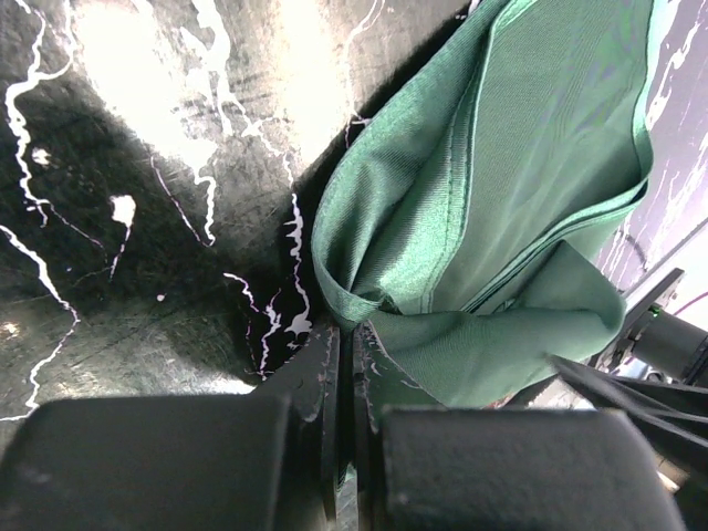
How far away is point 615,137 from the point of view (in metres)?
0.23

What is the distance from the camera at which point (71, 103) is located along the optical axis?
0.268ft

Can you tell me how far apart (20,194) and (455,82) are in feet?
0.40

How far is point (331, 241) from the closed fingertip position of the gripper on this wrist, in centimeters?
3.1

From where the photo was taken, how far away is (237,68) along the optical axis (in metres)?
0.10

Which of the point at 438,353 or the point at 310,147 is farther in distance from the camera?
the point at 438,353

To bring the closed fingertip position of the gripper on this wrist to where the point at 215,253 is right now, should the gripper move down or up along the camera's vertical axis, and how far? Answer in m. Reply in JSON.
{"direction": "up", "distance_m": 0.024}

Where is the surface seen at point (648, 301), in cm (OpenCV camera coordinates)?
(33.3, 3.6, 48.5)

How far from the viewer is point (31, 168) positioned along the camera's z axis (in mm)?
82

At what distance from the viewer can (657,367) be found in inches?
18.55

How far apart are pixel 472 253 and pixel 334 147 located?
3.68 inches

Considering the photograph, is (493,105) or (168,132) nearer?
(168,132)

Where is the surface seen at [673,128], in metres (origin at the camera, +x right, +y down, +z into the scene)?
(0.221, -0.098, 0.297)

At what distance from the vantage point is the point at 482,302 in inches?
8.70

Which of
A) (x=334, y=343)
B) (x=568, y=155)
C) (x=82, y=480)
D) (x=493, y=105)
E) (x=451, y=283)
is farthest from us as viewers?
(x=568, y=155)

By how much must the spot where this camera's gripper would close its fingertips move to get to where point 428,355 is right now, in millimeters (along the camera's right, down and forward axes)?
(31, 15, 21)

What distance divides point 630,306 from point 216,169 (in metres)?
0.49

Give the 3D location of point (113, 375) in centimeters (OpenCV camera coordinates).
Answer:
(-6.4, 2.8, 11.4)

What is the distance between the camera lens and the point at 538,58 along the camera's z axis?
0.16 meters

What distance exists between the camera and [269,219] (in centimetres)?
12.2

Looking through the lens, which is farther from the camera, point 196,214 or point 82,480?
point 196,214

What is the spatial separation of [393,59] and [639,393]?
0.561ft

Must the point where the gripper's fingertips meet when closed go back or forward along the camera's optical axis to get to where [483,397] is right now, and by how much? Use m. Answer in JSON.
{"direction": "forward", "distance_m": 0.035}

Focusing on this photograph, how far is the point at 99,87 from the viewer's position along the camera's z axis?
3.28 inches

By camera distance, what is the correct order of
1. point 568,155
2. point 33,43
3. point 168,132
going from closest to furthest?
1. point 33,43
2. point 168,132
3. point 568,155

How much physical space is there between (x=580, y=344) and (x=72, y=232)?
219 millimetres

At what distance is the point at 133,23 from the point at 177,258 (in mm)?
53
